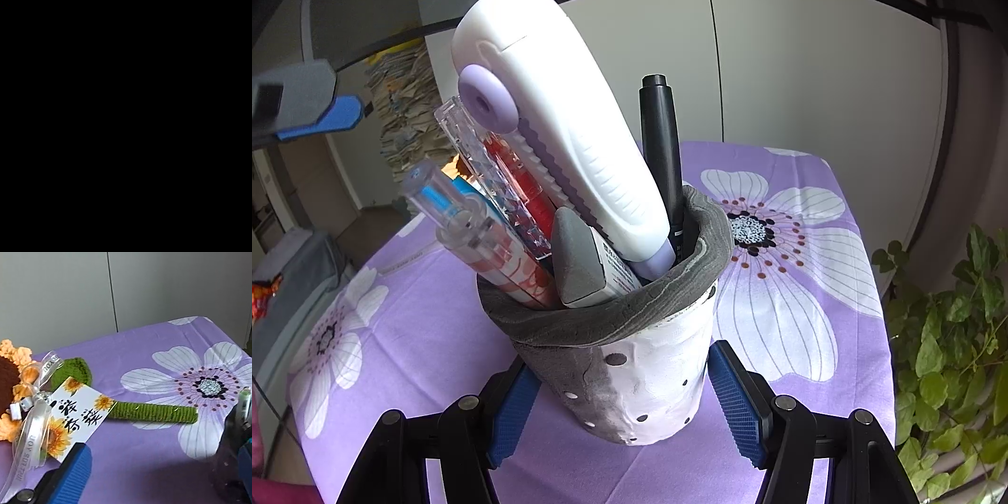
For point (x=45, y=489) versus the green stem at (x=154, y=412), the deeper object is the green stem at (x=154, y=412).
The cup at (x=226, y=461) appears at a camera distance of 18.8cm.
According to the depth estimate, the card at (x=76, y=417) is 30.8cm from the camera.
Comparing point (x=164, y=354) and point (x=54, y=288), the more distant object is point (x=54, y=288).
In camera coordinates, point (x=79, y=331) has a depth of 69.6cm.
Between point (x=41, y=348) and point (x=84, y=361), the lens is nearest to point (x=84, y=361).
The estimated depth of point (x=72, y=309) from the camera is 64.6cm.
